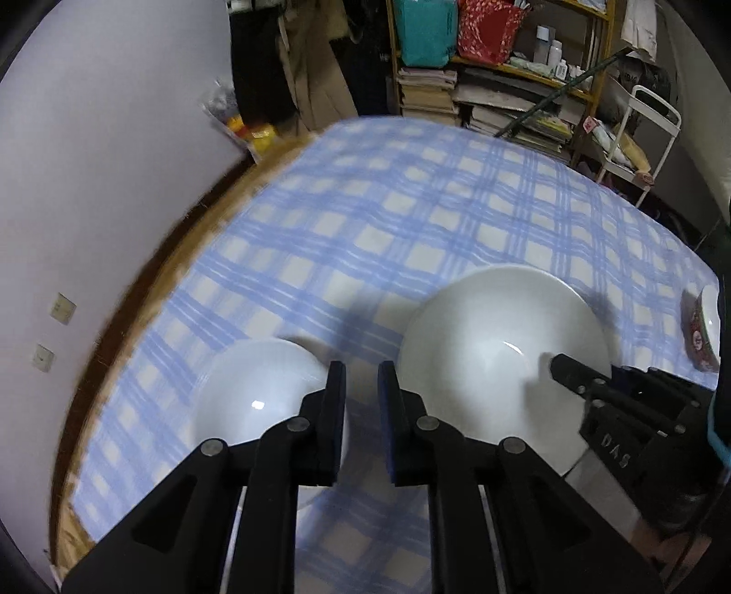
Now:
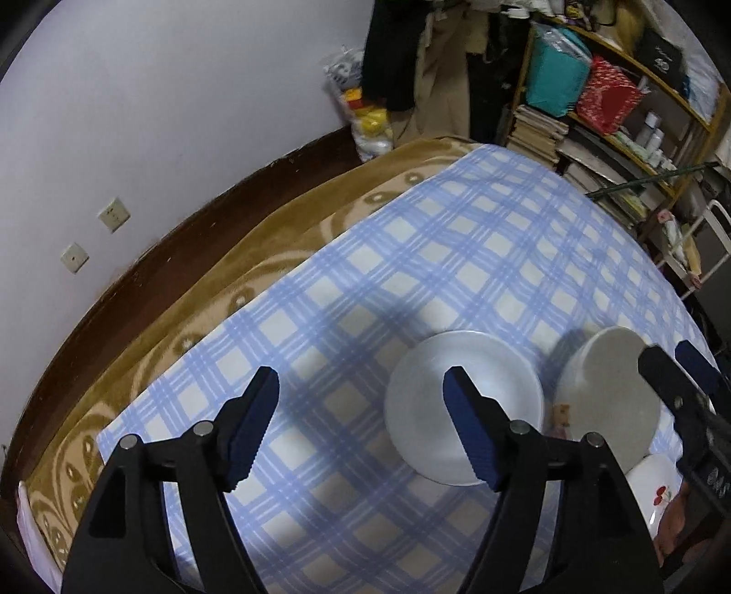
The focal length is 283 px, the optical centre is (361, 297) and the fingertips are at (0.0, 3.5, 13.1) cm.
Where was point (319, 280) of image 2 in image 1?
[171, 323]
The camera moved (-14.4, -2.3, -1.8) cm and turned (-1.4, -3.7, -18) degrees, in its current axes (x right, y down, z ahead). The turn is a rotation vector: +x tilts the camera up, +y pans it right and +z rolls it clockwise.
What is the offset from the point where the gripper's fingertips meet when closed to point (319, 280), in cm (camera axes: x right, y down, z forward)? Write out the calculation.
Same point in image 1: (171, 323)
Lens distortion: too large to triangulate
Depth by eye ~ 28.7 cm
Right of the camera = (x - centre x) * depth / focal length = (319 - 361) * 28.7 / 283 = -4.3 cm
Down from the camera = (y - centre y) * depth / focal length = (280 - 297) * 28.7 / 283 = -1.7 cm
Offset = (right, down, depth) - fingertips = (-4.3, -1.7, 28.7) - (0.0, 3.5, 13.1) = (-4.3, -5.2, 15.6) cm
Would the fingertips close on that exact spot? no
